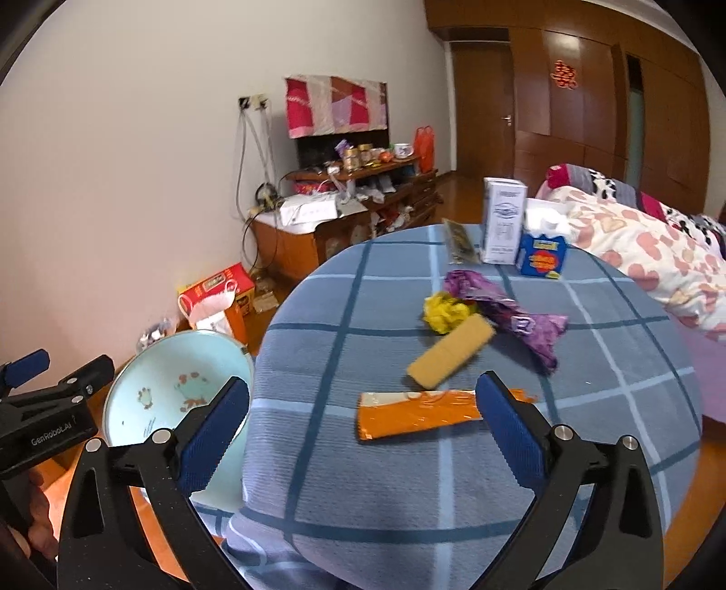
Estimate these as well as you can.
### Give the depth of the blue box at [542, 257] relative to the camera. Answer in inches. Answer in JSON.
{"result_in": 13.7}

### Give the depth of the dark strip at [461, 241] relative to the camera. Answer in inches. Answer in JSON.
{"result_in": 17.1}

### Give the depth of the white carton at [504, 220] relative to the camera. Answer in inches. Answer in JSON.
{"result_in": 14.2}

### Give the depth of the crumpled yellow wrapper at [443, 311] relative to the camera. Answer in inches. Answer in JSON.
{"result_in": 10.7}

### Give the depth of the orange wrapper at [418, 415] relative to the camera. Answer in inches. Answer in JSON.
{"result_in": 7.9}

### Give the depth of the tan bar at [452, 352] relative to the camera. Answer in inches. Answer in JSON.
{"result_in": 9.4}

